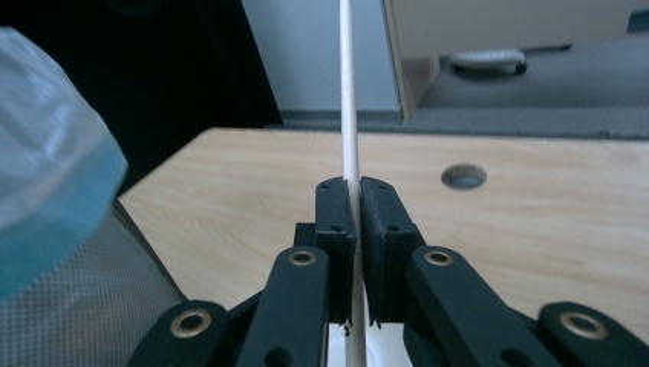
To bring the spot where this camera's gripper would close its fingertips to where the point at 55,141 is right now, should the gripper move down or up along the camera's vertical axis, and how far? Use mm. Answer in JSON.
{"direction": "up", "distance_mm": 29}

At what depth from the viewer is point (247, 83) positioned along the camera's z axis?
1.668 metres

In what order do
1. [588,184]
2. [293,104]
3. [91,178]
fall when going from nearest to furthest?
[91,178], [588,184], [293,104]

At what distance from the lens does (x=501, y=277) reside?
284mm

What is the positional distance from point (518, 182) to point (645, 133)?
126.3 centimetres

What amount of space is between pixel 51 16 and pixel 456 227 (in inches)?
58.95

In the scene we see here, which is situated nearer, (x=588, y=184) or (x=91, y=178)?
(x=91, y=178)

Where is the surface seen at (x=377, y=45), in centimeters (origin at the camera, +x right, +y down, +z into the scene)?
(24.4, -62.9, 151.1)

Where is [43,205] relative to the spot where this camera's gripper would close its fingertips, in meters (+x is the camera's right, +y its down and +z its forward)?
(-0.143, 0.004, 0.046)

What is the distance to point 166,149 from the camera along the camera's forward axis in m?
1.577

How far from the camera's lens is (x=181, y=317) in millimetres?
56

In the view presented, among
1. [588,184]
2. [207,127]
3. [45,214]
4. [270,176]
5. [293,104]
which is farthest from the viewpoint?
[293,104]

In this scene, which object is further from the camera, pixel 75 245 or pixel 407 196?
pixel 407 196

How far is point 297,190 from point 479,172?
23.6cm

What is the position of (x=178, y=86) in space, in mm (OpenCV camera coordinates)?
(-685, -456, 1562)

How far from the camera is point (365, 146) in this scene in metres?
0.510

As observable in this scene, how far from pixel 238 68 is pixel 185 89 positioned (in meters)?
0.269

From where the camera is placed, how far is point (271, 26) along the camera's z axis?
1714 millimetres

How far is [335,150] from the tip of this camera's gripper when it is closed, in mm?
416

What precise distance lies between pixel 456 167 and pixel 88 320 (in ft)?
1.293

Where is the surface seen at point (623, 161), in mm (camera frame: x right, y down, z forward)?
(314, -23, 346)

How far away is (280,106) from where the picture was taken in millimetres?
2072

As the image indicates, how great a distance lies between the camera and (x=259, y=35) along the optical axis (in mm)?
1791

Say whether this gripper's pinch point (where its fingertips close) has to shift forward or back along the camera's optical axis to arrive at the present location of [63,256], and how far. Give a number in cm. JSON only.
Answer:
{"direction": "forward", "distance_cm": 5.5}

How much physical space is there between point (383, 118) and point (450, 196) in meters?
1.431

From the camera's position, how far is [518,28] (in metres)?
1.205

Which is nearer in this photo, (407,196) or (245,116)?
(407,196)
